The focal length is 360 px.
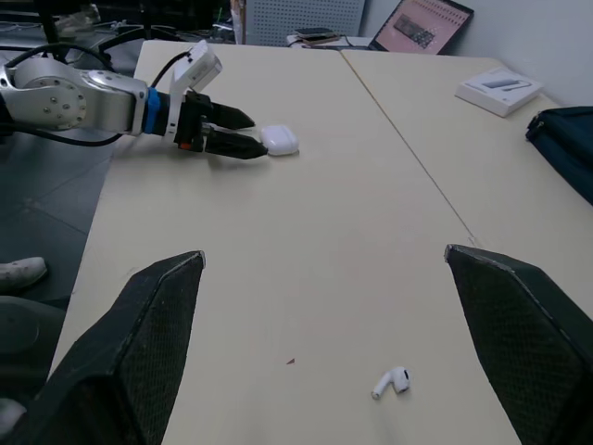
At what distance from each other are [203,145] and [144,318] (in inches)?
13.93

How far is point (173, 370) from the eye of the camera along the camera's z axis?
0.254 feet

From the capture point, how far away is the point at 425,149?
52.7cm

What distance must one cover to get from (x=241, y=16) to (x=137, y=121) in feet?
3.799

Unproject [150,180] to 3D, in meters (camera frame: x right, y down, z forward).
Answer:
(-0.163, -0.048, 0.397)

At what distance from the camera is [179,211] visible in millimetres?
371

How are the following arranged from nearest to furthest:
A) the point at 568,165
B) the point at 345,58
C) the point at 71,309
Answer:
1. the point at 71,309
2. the point at 568,165
3. the point at 345,58

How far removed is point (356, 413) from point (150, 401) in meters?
0.223

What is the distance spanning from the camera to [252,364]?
0.267 meters

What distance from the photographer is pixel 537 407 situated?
2.59 inches

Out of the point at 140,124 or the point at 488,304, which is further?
the point at 140,124

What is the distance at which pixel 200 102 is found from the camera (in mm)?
394

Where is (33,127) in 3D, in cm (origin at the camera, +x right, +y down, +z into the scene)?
(-25.1, -9.2, 33.8)

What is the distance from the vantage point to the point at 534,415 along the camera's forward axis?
0.067 m

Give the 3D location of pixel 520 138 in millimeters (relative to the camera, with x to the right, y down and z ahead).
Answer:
(374, -144, 600)

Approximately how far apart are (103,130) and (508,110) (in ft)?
2.085

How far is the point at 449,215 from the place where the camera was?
0.428 metres

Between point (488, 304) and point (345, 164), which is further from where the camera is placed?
point (345, 164)

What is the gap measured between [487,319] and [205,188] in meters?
0.357

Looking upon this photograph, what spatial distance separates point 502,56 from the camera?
2.826 feet

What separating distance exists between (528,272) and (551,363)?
0.76 inches

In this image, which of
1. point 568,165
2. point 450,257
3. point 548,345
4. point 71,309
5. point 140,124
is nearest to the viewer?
point 548,345
